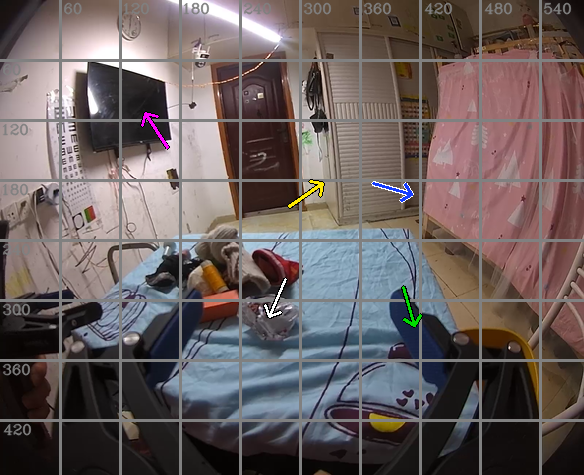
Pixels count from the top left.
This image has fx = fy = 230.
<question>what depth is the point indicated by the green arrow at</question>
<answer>Looks like 3.2 inches.</answer>
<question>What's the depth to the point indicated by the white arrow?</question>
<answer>I'd estimate 9.1 inches.</answer>
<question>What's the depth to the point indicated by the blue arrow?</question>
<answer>The camera is 88.0 inches from the point indicated by the blue arrow.</answer>
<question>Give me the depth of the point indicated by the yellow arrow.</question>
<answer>Maybe 107.9 inches.</answer>
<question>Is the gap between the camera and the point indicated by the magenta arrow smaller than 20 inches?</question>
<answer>no</answer>
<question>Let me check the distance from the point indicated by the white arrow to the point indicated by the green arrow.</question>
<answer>Looks like 7.0 inches.</answer>
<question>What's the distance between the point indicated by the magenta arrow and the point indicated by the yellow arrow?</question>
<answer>Looks like 83.3 inches.</answer>
